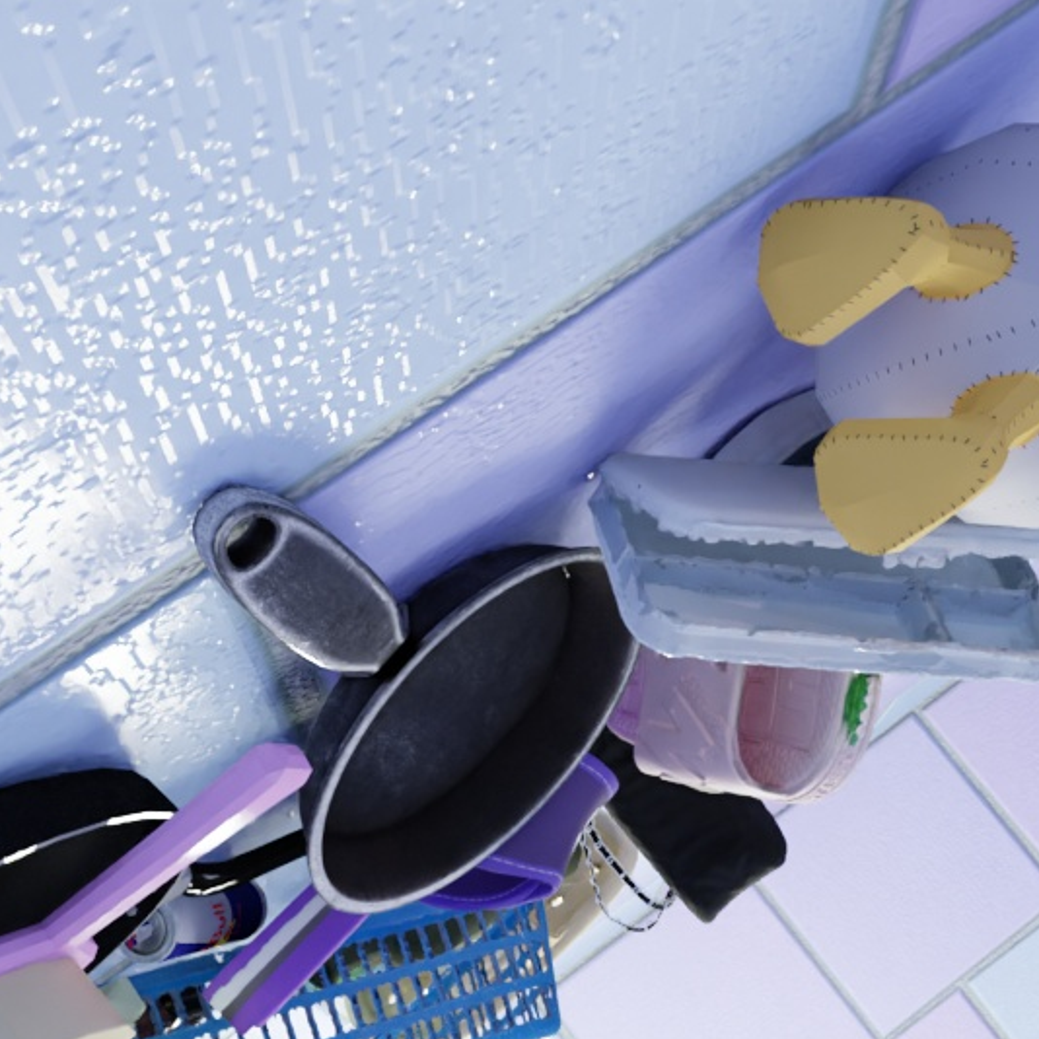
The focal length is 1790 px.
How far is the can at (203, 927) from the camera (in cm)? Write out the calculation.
Opposite edges: (122, 946), (266, 910)
Actual span: about 6.9 cm
Span in pixels = sqrt((266 - 122)^2 + (946 - 910)^2) = 148 px
Distance from the camera = focal length * actual span / span in pixels = 1790 * 6.9 / 148 = 83.5 cm
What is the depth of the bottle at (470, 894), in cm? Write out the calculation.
Opposite edges: (307, 963), (576, 845)
Actual span: about 18.2 cm
Span in pixels = sqrt((576 - 307)^2 + (963 - 845)^2) = 294 px
Distance from the camera = focal length * actual span / span in pixels = 1790 * 18.2 / 294 = 110.8 cm
